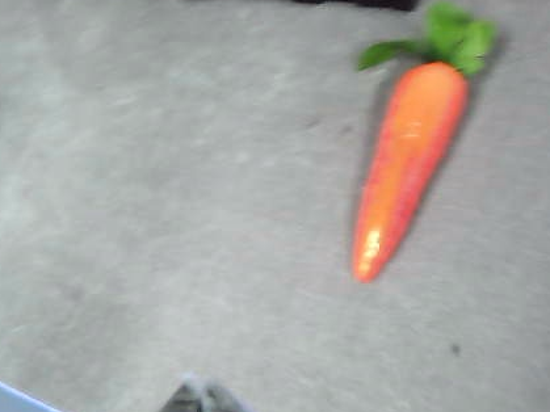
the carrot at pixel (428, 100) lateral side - Right
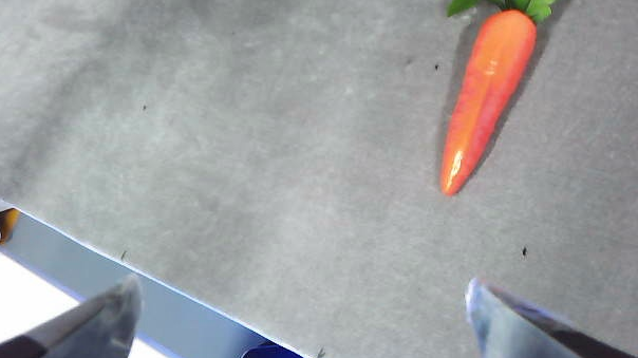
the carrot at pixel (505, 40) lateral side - Right
